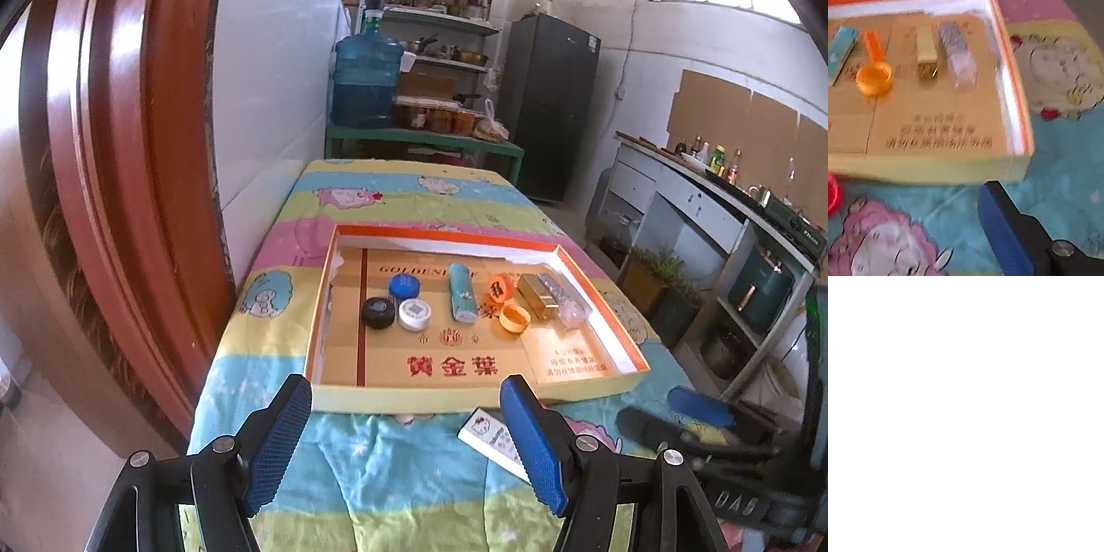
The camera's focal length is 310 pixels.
Need depth of the tray at [840, 158] from the camera. In cm, please. Round it. Digits only.
18

The spot at [928, 169] — depth (cm)? Round it. Digits only.
19

From where this photo was taken, how far away is the spot at [1020, 136] (cm)? Round it. Digits only.
21

